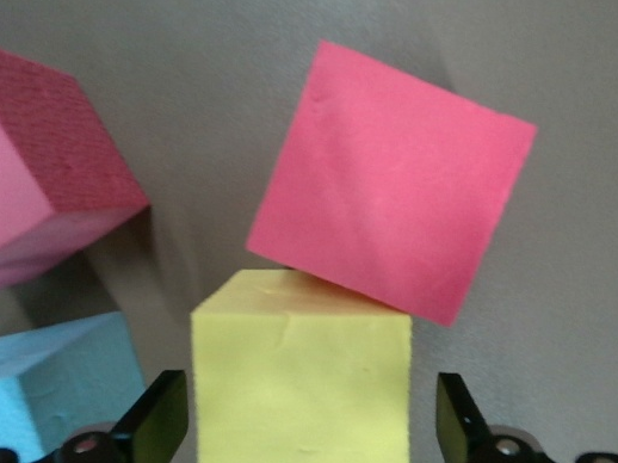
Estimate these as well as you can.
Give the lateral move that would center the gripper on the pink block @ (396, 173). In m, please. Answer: Right by 0.025 metres.
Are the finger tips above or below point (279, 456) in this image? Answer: Above.
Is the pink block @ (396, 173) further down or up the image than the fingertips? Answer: Up.
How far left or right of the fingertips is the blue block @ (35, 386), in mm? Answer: Left by 82 millimetres.
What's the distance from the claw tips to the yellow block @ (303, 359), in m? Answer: 0.042 metres.
